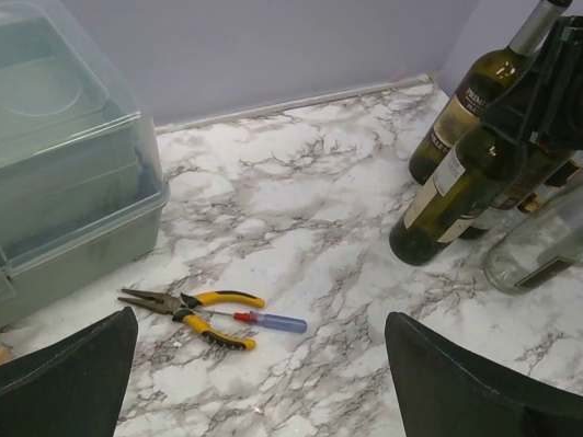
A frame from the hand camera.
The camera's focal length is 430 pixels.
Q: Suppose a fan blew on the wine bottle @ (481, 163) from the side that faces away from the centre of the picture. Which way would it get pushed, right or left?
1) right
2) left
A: 2
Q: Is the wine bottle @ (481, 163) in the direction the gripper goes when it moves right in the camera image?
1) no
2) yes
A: 2
